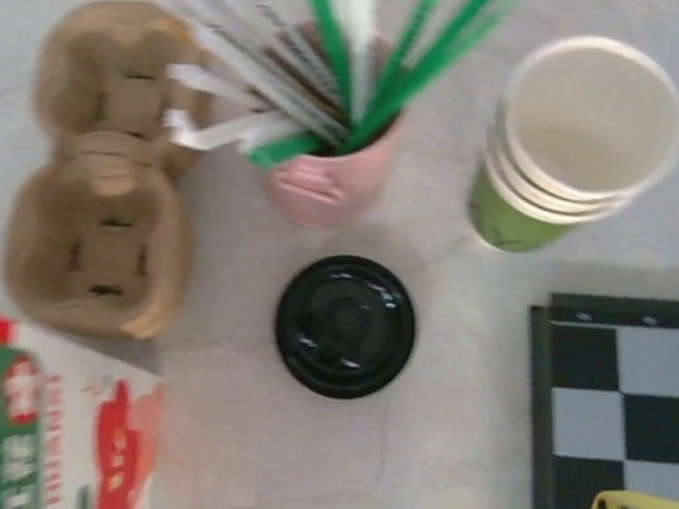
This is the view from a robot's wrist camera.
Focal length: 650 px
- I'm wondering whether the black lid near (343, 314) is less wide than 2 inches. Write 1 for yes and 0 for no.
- 0
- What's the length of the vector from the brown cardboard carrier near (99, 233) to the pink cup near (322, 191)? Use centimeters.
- The distance is about 15.2 centimeters.
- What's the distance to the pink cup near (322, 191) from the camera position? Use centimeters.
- 39.6 centimeters, roughly.
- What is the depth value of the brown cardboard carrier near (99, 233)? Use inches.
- I'd say 17.0 inches.
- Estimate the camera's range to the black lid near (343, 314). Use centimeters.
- It's about 42.2 centimeters away.
